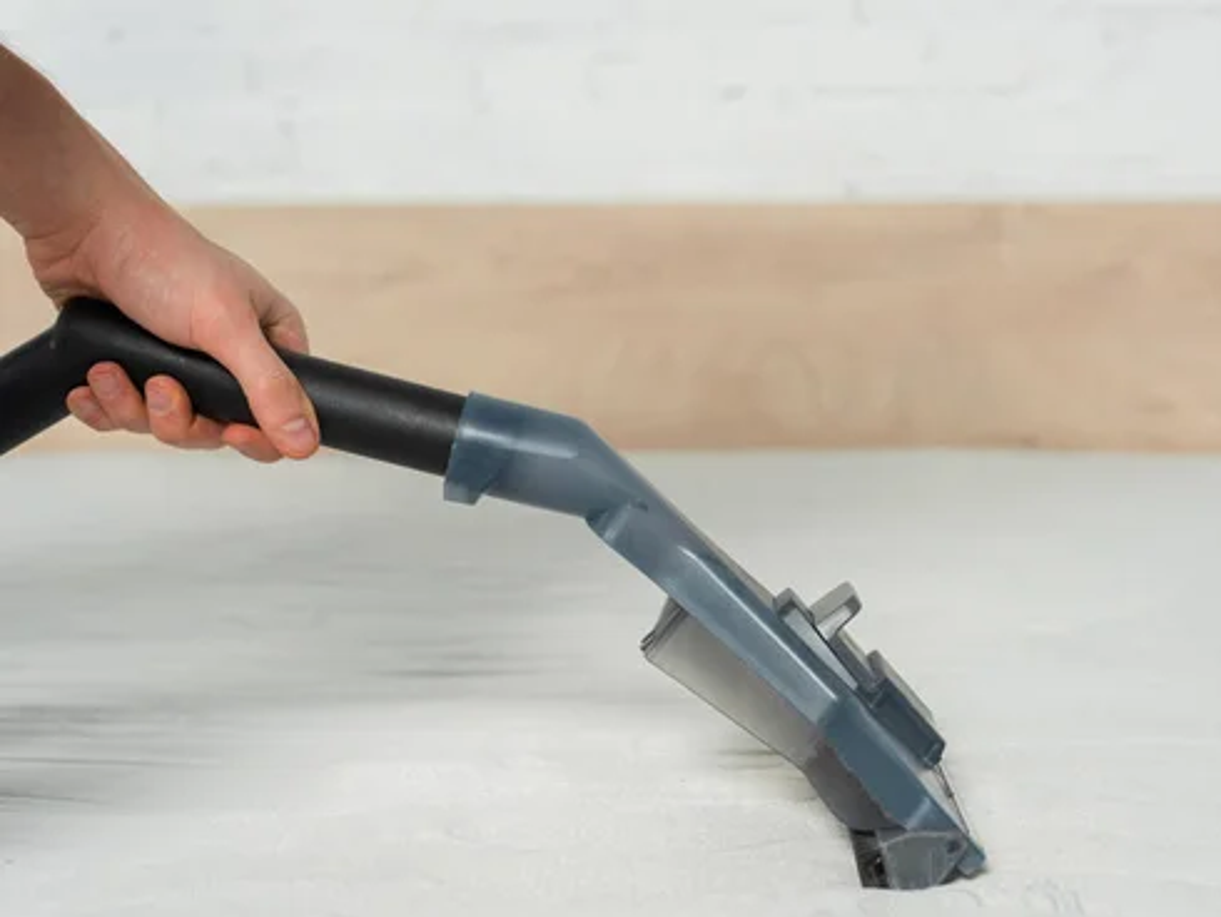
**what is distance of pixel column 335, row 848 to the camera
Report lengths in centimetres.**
Roughly 104.8 centimetres from the viewpoint.

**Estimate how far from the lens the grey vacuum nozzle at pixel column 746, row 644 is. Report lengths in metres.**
It's about 1.068 metres away.

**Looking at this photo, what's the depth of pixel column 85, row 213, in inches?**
Somewhere near 48.7 inches.

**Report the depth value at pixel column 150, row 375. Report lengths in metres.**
Maybe 1.132 metres.

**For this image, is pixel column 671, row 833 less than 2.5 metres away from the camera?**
yes

